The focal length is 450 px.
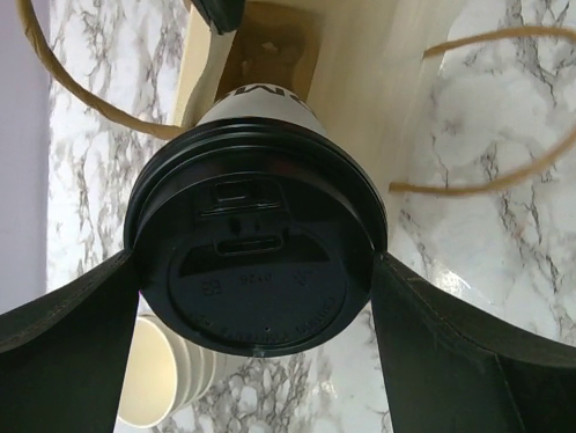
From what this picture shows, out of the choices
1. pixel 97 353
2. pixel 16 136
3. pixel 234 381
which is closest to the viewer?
pixel 97 353

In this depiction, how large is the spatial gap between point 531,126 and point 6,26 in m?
0.672

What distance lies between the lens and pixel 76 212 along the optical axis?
2.066ft

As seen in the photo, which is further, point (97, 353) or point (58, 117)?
point (58, 117)

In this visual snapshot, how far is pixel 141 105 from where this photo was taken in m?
0.577

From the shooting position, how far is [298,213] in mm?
131

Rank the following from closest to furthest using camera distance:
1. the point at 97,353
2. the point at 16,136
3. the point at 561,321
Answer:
the point at 97,353
the point at 561,321
the point at 16,136

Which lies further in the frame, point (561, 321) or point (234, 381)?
point (234, 381)

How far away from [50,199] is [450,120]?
22.02 inches

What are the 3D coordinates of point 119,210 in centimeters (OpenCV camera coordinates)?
(-22.3, -0.9, 59.2)

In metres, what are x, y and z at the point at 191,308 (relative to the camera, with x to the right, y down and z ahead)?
(-0.031, 0.030, 0.146)

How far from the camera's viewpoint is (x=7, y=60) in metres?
0.616

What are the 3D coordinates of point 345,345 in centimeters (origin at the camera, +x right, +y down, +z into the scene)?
(5.6, 12.7, 45.0)

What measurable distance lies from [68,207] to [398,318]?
625 millimetres

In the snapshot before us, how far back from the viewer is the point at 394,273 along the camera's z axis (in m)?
0.123

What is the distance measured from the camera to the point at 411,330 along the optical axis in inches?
4.16

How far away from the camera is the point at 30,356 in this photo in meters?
0.079

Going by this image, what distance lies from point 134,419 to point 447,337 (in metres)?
0.348

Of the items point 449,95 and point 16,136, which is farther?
point 16,136

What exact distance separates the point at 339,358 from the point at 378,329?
1.089ft

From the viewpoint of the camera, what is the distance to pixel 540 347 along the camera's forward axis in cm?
7.6

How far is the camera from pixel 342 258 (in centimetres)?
13.9

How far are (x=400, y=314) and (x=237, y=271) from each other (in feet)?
0.168
